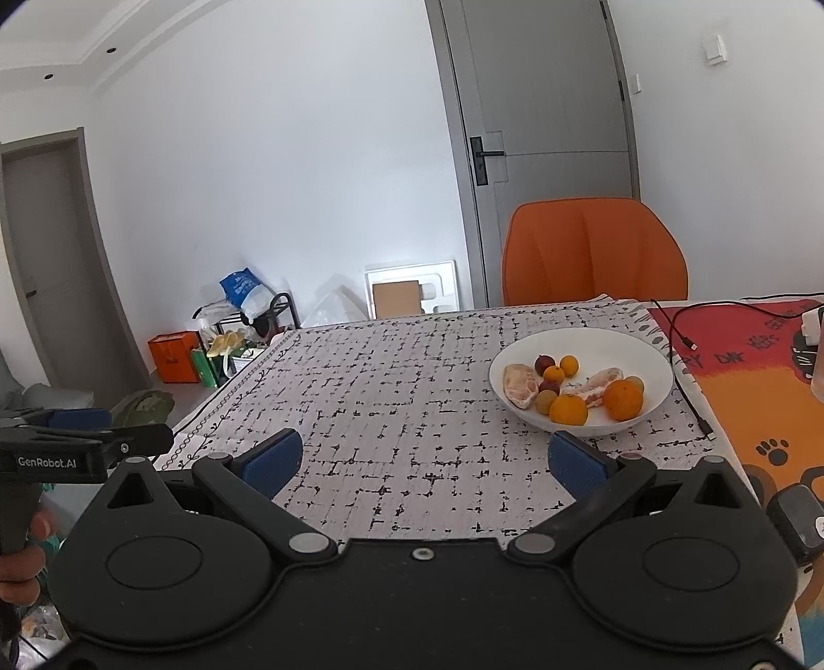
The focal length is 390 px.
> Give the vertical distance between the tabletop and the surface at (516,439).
0.0 cm.
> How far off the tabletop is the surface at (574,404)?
3.6 cm.
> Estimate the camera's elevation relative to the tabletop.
25.1 cm.
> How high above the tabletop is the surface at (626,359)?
2.1 cm.
